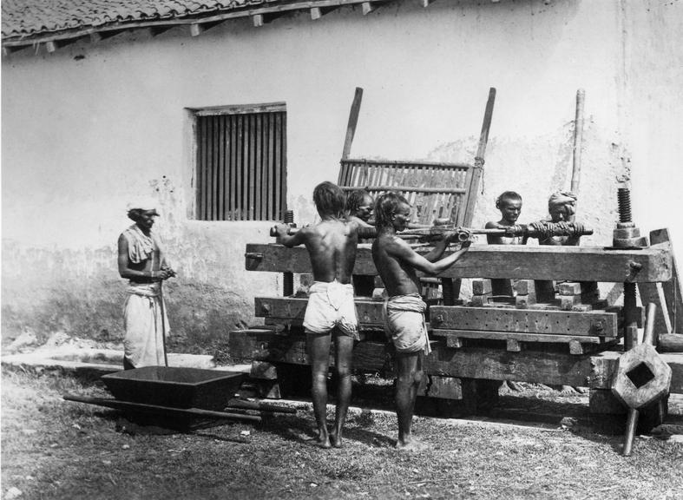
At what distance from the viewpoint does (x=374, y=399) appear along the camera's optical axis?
26.6ft

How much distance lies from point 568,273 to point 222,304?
16.7 ft

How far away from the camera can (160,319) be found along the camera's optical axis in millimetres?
8242

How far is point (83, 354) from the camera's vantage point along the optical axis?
10375mm

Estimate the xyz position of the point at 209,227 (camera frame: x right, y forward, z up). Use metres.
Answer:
(-1.59, 10.81, 0.27)

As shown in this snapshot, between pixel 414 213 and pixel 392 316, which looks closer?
pixel 392 316

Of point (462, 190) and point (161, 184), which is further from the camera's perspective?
point (161, 184)

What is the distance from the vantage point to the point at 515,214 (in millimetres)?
8016

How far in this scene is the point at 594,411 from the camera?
6613 mm

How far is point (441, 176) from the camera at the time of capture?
351 inches

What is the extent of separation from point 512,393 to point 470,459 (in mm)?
2491

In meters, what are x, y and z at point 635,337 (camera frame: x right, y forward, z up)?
(2.21, 6.73, -0.66)

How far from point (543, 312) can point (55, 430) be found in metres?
3.84

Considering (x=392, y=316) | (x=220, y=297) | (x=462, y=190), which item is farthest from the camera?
(x=220, y=297)

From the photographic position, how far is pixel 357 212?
26.2 ft

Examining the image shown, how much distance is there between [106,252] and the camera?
11438 mm

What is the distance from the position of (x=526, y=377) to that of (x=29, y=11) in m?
8.54

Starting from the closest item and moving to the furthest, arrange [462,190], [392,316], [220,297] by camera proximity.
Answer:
[392,316] < [462,190] < [220,297]

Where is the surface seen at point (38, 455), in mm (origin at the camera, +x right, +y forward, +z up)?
(-2129, 6297, -1443)

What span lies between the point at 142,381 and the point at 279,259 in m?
1.73

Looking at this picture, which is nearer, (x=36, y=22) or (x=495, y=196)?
(x=495, y=196)

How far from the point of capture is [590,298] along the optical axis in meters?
7.31

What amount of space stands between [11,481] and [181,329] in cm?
529
